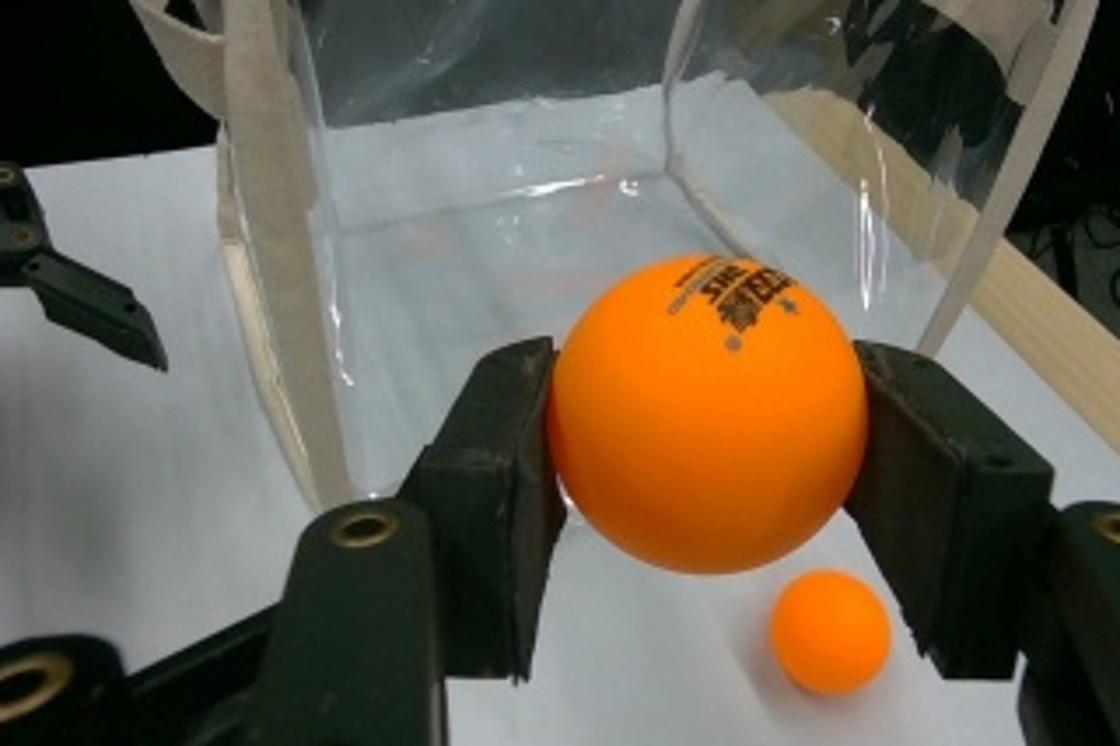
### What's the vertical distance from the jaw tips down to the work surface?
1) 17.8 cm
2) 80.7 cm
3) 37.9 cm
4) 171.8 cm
1)

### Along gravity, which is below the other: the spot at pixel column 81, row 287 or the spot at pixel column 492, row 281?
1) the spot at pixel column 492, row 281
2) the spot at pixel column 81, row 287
1)

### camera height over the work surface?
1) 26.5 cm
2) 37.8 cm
1)

